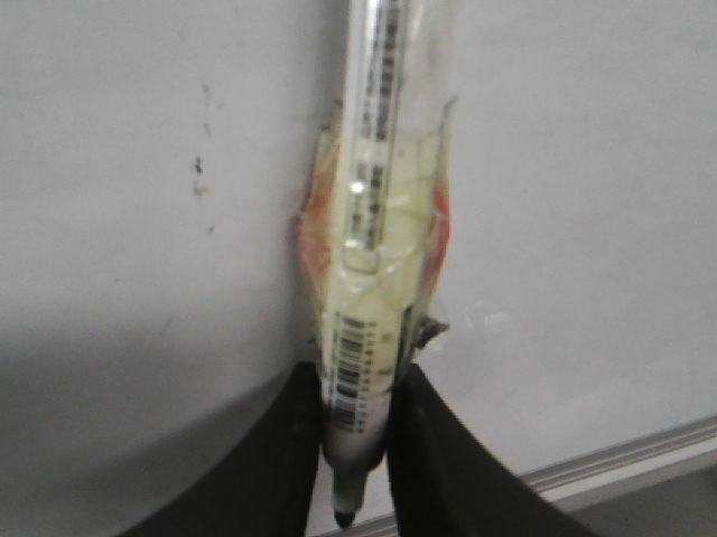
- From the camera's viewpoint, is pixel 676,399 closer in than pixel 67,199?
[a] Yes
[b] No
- b
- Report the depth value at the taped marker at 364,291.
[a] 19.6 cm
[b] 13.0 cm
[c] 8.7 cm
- c
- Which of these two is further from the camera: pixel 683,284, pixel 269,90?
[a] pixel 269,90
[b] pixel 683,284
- b
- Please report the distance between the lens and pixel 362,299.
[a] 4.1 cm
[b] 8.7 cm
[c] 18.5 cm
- b
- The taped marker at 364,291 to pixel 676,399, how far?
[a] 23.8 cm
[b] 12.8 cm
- b
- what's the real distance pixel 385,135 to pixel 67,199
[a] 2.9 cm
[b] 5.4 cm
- b
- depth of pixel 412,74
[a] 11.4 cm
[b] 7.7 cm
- b
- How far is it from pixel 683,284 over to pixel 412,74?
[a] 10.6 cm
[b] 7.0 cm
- a
